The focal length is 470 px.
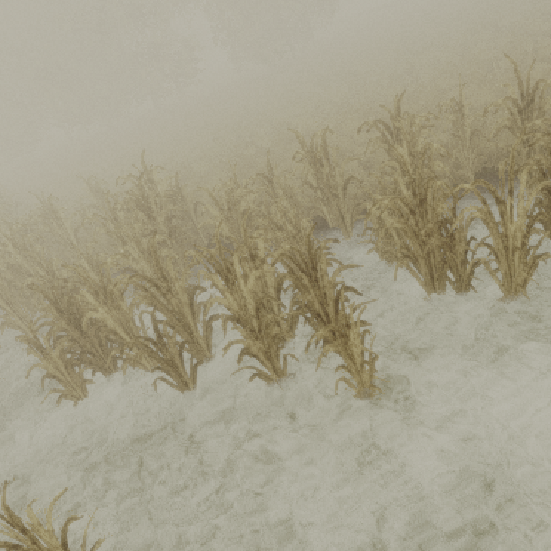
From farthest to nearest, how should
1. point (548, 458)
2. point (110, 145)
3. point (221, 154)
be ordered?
point (110, 145), point (221, 154), point (548, 458)

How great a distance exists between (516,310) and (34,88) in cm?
3024

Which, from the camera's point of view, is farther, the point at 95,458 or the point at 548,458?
the point at 95,458

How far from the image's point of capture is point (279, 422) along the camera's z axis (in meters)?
5.24

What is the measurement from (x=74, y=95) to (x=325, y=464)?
3075 centimetres

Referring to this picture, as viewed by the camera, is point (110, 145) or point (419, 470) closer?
point (419, 470)

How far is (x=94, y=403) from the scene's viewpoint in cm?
674

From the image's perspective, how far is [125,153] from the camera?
21722 millimetres

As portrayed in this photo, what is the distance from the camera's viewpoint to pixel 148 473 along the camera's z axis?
533 cm

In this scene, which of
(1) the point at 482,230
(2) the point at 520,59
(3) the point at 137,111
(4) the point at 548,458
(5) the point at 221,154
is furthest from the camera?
(3) the point at 137,111

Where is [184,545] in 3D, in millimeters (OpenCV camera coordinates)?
(-819, 2496, 4448)

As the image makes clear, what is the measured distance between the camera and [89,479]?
558 centimetres

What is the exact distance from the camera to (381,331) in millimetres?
5837

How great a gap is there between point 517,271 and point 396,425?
215cm

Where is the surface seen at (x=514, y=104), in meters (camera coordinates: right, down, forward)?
(3.20, -2.28, 6.07)

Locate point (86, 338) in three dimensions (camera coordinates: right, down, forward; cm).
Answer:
(-251, 85, 663)

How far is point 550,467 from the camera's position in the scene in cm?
379

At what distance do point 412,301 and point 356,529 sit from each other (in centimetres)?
300

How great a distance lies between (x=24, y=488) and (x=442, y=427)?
4.87m

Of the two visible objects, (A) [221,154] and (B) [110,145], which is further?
(B) [110,145]

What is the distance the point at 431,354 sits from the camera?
523 cm

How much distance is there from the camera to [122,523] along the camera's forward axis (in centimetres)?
491

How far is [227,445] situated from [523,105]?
228 inches
